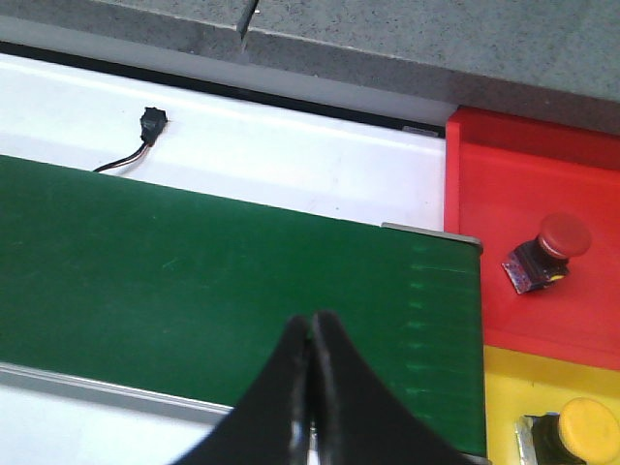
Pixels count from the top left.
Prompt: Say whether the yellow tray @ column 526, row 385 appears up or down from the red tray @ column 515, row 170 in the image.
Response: down

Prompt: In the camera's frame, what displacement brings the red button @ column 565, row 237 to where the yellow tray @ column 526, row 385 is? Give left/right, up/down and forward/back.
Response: 0.9 inches to the left; 4.6 inches down; 0.5 inches forward

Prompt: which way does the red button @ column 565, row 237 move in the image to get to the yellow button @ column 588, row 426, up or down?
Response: down

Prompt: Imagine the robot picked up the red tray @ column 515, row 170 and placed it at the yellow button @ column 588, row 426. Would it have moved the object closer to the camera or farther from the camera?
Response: closer

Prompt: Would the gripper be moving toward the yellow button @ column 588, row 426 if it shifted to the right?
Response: yes

